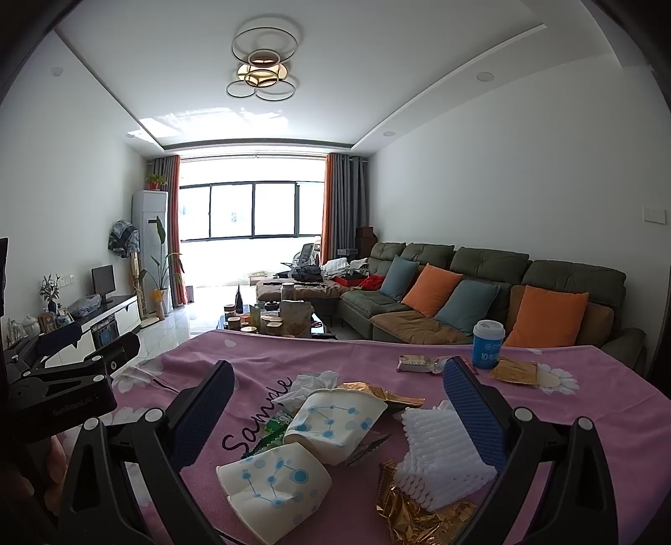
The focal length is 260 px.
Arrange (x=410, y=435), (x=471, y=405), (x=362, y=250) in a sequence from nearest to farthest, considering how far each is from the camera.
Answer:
(x=471, y=405) → (x=410, y=435) → (x=362, y=250)

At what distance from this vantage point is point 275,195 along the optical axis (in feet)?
15.934

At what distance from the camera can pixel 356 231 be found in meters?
3.861

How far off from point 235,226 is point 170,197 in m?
1.816

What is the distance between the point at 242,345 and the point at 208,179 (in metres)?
4.992

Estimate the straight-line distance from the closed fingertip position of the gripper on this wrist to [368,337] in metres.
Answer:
1.839

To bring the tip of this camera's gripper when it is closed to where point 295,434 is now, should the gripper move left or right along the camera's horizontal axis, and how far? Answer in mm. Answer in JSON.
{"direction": "left", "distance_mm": 37}

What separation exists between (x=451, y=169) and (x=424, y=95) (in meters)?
0.764

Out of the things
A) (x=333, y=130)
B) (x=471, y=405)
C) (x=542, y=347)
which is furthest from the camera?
(x=333, y=130)

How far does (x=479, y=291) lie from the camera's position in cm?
142.7

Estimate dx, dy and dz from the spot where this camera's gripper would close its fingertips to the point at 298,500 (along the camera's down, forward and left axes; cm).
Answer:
(10.8, 0.3, 2.8)

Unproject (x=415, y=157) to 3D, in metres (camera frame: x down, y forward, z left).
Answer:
(-1.543, 2.618, -0.901)

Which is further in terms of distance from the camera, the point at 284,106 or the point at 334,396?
the point at 284,106

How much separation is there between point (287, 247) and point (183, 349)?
4808mm

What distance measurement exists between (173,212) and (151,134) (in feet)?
4.021

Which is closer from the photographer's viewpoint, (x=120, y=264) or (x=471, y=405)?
(x=471, y=405)

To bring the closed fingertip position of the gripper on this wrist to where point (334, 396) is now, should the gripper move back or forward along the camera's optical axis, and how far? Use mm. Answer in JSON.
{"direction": "forward", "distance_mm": 109}

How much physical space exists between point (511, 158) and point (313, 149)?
9.380 feet

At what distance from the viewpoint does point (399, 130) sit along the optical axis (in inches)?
104.50

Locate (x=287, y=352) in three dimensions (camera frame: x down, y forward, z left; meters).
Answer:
(0.111, 0.451, 0.091)

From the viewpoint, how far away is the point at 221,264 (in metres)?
4.637

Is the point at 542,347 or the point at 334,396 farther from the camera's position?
the point at 542,347

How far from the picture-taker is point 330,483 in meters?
0.160

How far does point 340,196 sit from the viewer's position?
12.321 feet

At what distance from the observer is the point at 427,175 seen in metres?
2.448

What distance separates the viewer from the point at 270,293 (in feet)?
7.662

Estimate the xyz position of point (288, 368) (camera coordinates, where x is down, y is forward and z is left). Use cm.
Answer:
(12.6, 39.8, 8.0)
